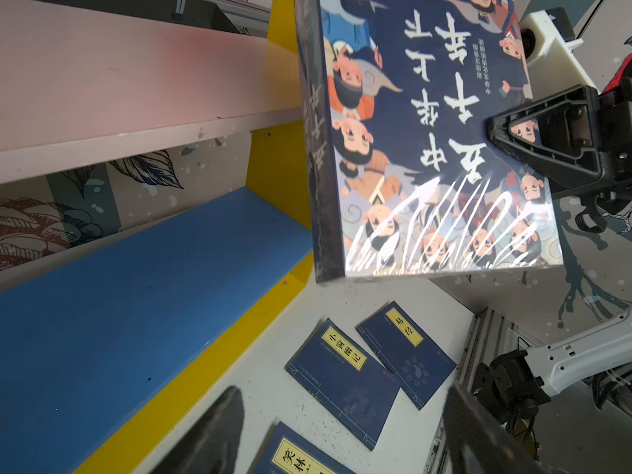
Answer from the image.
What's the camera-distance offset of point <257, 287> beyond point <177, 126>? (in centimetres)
The offset in depth of point <257, 287> relative to point <177, 126> is 27.0 centimeters.
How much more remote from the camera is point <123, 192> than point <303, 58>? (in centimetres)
Along the viewing axis, point <123, 192> lies beyond point <303, 58> by 44.3 centimeters.
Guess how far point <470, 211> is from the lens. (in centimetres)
From the lens, point <470, 211> is about 16.2 centimeters away.
